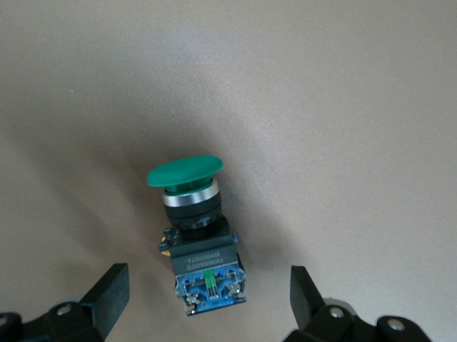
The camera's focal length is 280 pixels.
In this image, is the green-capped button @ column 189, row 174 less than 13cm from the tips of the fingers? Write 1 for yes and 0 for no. 1
